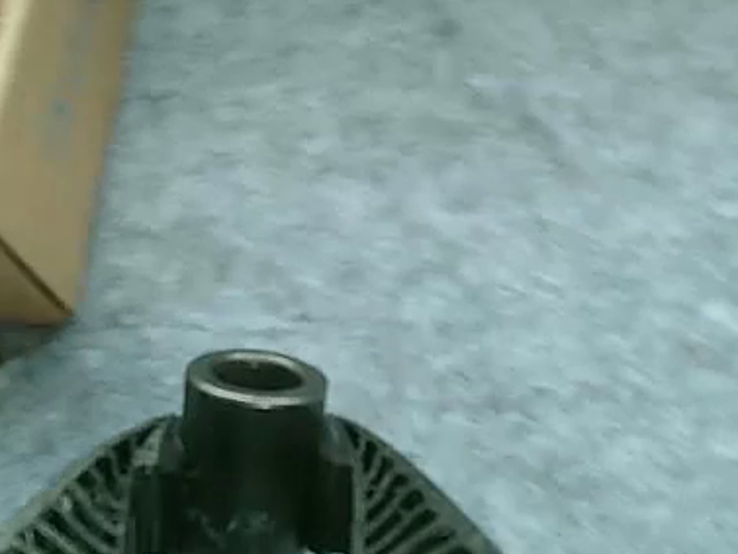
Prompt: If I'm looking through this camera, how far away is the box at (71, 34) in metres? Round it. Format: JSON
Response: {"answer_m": 0.23}

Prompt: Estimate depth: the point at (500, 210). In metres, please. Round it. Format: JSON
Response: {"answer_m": 0.22}

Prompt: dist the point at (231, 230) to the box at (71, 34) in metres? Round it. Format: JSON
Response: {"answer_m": 0.07}

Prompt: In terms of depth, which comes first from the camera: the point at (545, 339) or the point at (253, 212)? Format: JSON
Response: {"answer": "point at (545, 339)"}

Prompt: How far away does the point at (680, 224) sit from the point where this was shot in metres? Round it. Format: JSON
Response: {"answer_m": 0.21}

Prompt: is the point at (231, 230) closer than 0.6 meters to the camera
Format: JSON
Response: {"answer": true}

